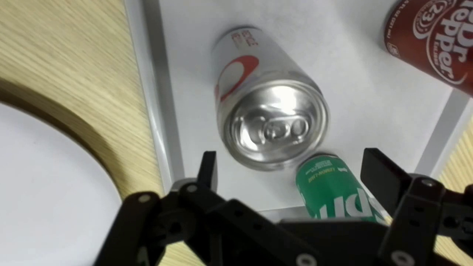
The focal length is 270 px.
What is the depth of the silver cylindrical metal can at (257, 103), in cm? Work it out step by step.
Actual size ≈ 5.7 cm
Opposite edges: (221, 139), (297, 65)
Size in pixels = √((297 − 221)² + (139 − 65)²) = 106 px
Distance = focal length × actual size ÷ size in pixels = 270 × 5.7 ÷ 106 = 14.5 cm
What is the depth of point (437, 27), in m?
0.169
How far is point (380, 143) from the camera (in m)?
0.290
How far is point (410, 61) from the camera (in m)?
0.200
